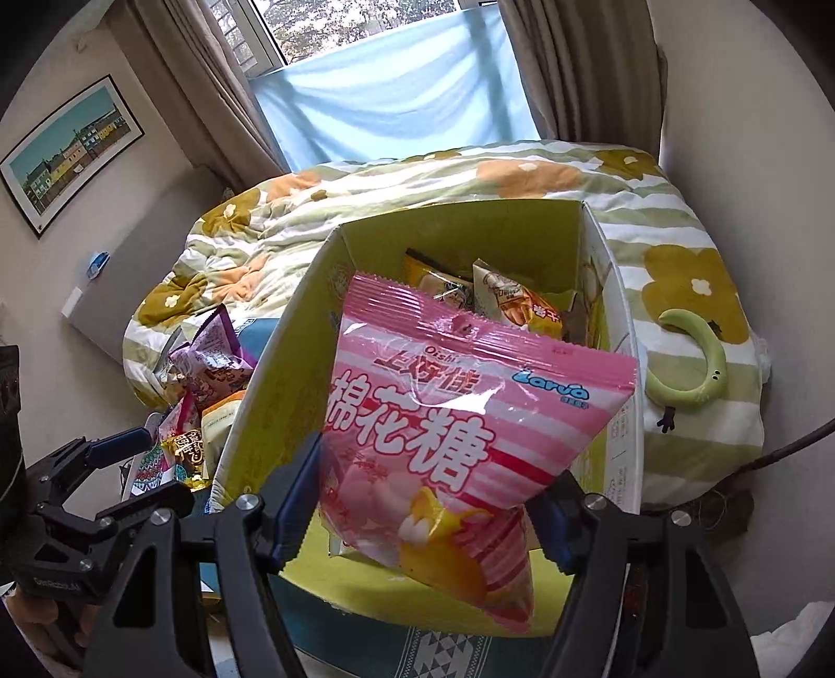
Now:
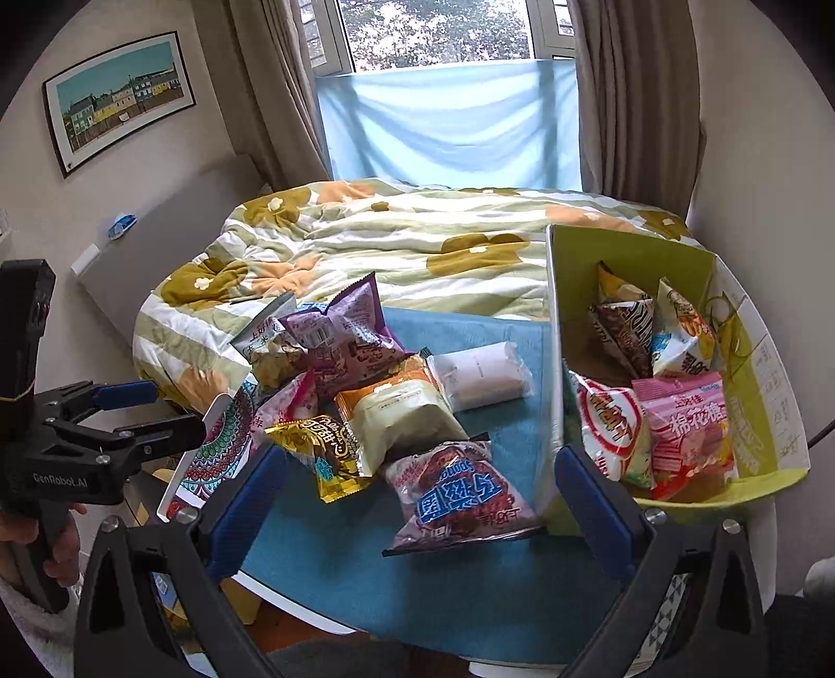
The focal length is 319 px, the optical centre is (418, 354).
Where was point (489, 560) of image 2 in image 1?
hidden
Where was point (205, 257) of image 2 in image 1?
[173, 275]
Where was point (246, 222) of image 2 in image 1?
[205, 234]
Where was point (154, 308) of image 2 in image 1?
[134, 332]
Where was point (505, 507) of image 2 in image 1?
hidden
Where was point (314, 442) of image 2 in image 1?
[176, 453]
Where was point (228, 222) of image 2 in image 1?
[189, 238]
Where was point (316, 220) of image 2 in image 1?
[267, 219]
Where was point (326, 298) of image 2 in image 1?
[265, 300]
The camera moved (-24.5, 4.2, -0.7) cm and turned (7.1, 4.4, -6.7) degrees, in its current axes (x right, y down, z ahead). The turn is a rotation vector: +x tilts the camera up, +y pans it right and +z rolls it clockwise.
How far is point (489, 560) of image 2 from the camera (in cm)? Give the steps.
Same point in image 1: hidden, so can't triangulate
Estimated depth ≈ 22.6 cm
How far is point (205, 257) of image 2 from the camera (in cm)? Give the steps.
Same point in image 1: (173, 275)
Lens distortion: too large to triangulate
Estimated depth ≈ 94.6 cm
